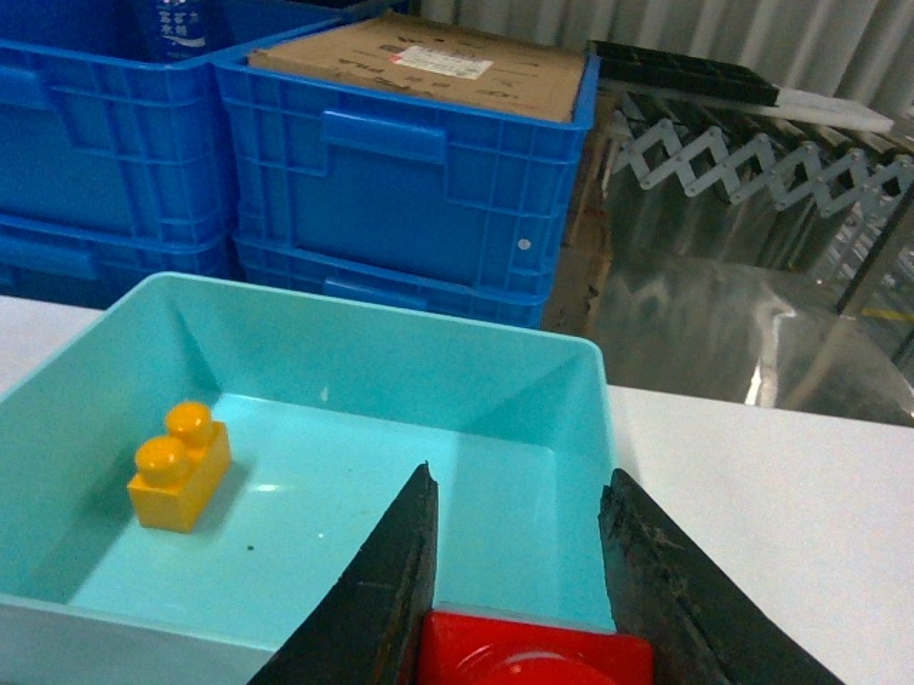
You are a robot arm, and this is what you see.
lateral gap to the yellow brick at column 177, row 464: Left 17.1 cm
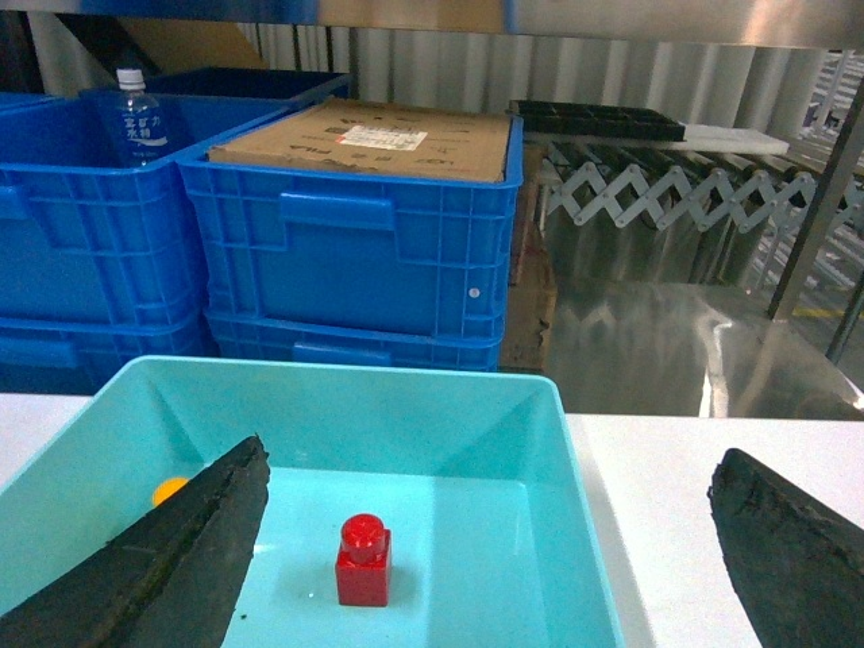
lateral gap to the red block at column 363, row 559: Left 5.6 cm
